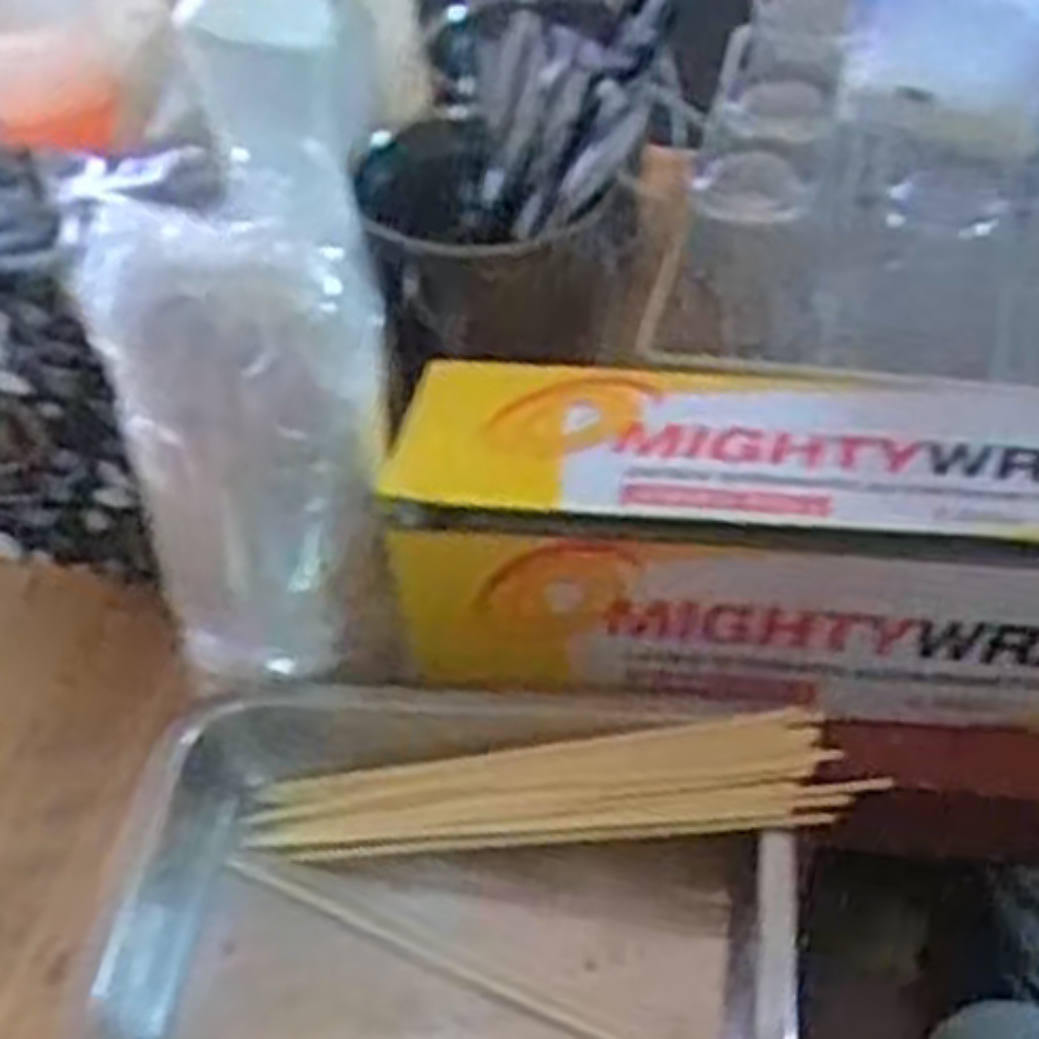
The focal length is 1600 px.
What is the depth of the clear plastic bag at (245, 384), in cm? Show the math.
Edges: (108, 179), (239, 680)
True size ≈ 20.6 cm
Apparent size = √((239 - 108)² + (680 - 179)²) = 518 px
Depth = focal length × true size / apparent size = 1600 × 20.6 / 518 = 63.6 cm
